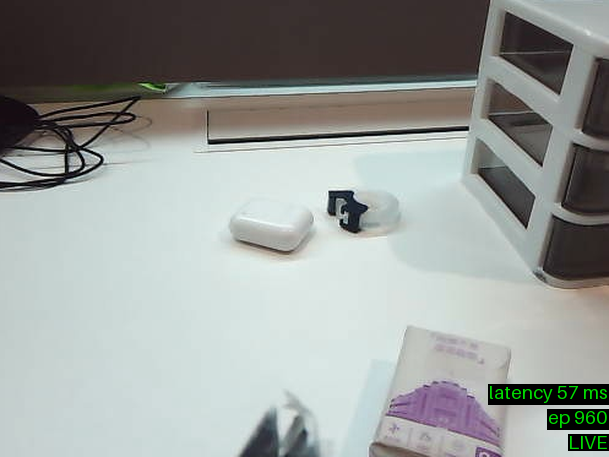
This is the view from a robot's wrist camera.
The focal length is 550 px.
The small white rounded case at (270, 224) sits 39.1 cm from the camera.
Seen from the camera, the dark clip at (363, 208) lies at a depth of 41.4 cm.
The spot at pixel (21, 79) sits 62.6 cm from the camera.
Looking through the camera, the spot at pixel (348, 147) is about 54.7 cm away.
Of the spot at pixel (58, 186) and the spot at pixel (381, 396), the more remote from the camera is the spot at pixel (58, 186).
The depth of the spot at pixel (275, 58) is 64.4 cm.
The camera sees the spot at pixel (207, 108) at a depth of 63.4 cm.
